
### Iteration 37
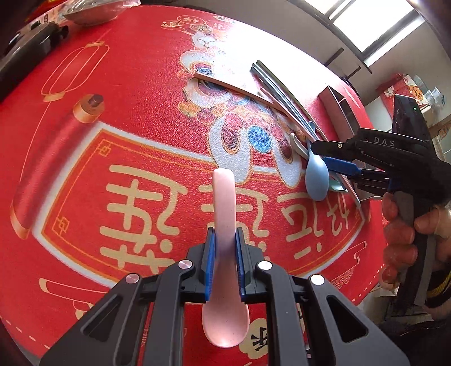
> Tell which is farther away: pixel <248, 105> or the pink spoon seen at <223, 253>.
pixel <248, 105>
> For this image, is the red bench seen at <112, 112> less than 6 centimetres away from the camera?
no
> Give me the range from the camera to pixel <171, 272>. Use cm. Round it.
7 centimetres

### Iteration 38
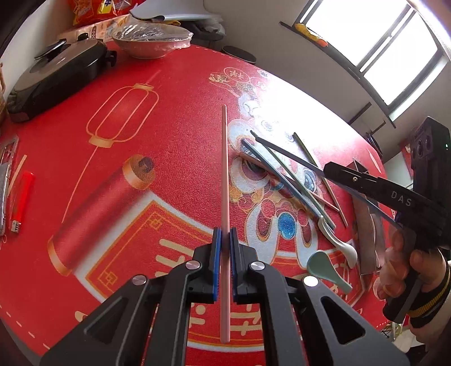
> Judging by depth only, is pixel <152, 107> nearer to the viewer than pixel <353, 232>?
yes

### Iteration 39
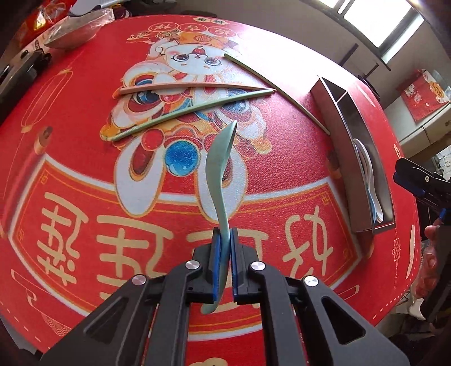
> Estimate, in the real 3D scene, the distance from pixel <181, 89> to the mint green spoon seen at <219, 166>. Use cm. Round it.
15 centimetres
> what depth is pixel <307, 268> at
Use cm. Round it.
16 centimetres
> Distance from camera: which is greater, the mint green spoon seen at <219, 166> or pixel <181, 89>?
pixel <181, 89>
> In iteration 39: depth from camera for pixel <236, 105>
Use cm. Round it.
20 centimetres
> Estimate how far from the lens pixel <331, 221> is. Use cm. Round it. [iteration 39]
18 centimetres
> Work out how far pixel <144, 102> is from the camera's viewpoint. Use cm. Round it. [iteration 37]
16 centimetres
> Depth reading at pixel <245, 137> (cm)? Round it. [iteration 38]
28 centimetres
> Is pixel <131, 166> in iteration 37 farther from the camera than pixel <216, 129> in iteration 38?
no
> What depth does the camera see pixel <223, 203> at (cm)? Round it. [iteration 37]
12 centimetres
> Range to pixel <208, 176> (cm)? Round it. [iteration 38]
22 centimetres
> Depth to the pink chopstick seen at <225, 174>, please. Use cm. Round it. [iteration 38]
15 centimetres
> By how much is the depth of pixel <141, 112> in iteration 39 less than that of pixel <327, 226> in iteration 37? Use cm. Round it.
3 centimetres
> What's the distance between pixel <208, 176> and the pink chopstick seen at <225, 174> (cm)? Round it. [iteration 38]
7 centimetres
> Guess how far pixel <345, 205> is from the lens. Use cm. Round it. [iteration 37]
24 centimetres
